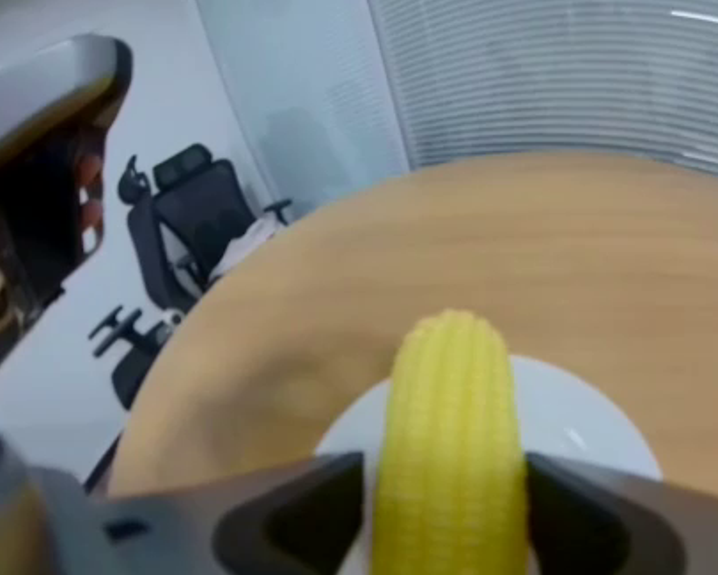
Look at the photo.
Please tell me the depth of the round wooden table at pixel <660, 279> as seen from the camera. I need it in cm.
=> ~11.8 centimeters
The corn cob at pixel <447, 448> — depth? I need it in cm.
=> ~7.1 centimeters
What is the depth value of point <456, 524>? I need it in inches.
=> ~2.2 inches
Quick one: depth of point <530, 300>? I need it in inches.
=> ~6.1 inches
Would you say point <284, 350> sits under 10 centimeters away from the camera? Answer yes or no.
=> No
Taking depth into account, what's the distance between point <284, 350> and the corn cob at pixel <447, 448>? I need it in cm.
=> ~16.3 centimeters
